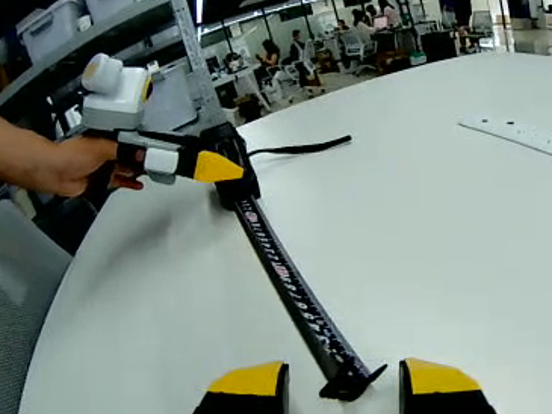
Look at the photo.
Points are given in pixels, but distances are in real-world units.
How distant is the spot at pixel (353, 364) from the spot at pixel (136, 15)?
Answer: Approximately 123 cm
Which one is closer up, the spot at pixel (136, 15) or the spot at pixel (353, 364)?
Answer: The spot at pixel (353, 364)
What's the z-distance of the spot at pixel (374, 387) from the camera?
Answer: Approximately 13 cm
